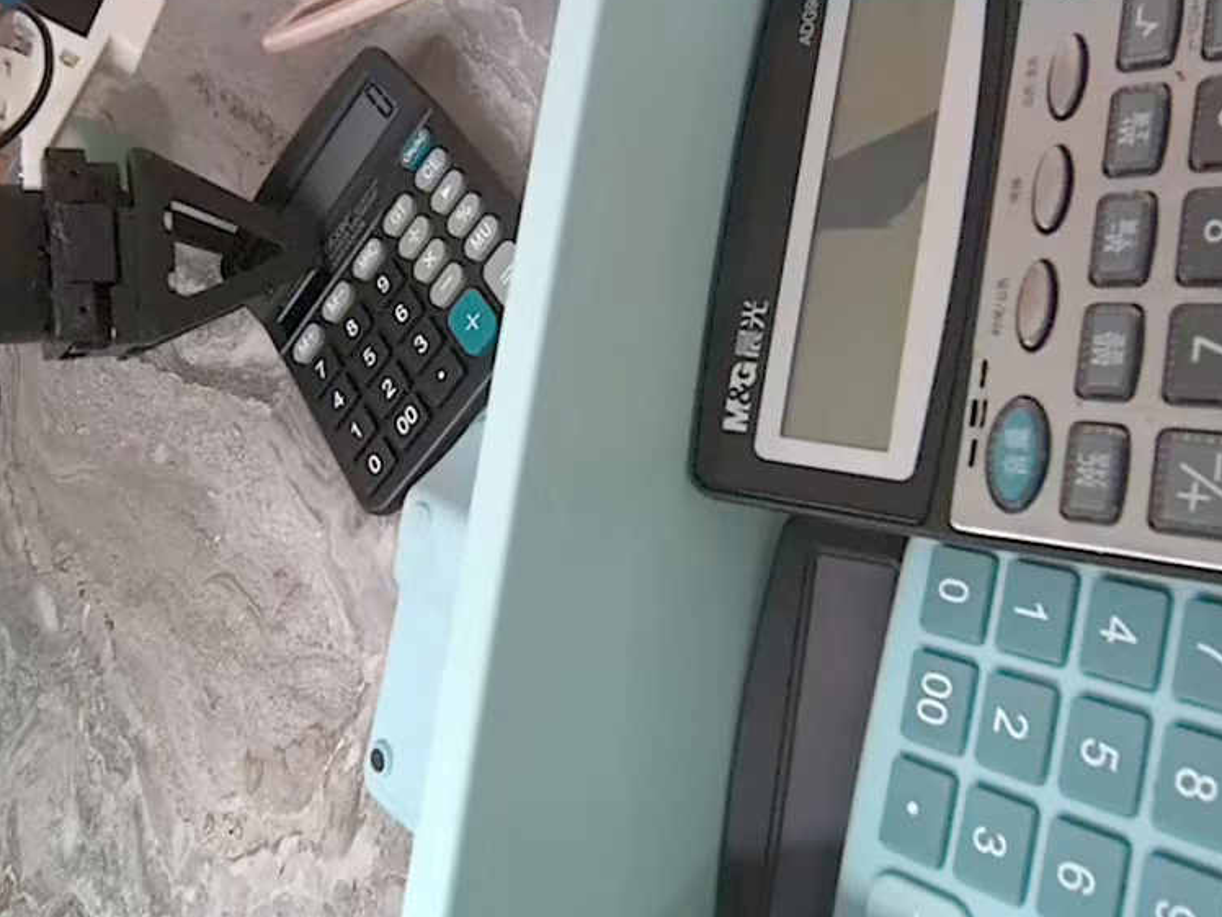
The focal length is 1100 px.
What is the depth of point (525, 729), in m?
0.207
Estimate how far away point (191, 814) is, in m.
0.478
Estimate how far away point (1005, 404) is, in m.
0.217
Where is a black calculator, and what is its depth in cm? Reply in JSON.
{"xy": [388, 331], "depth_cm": 43.0}
